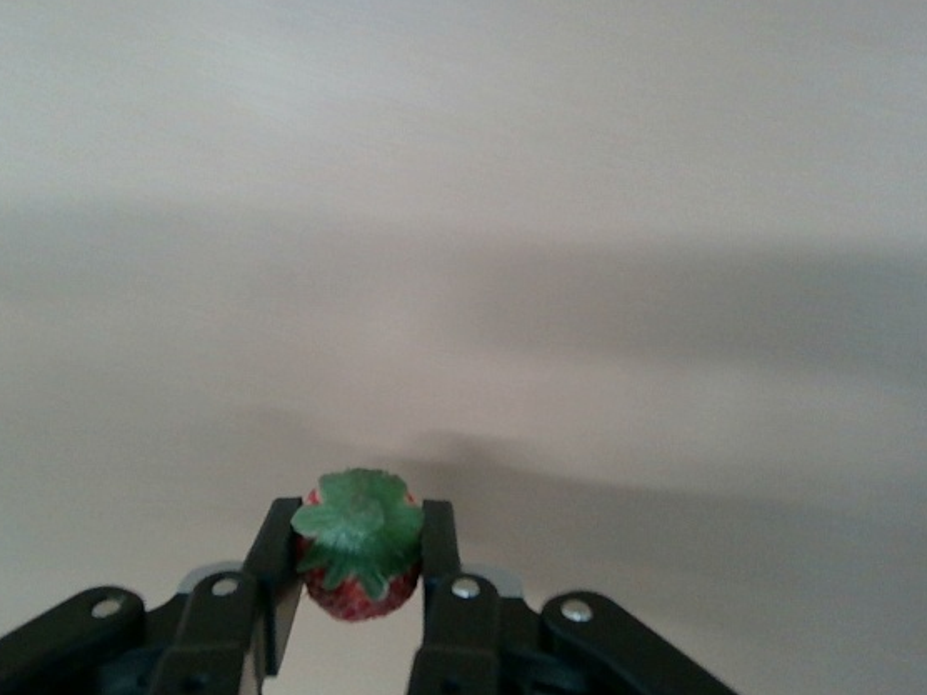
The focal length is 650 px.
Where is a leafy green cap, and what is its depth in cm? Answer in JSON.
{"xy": [360, 565], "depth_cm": 13.1}
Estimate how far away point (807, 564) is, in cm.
17.7
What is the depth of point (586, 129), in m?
0.168
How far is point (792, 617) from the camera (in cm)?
18.1
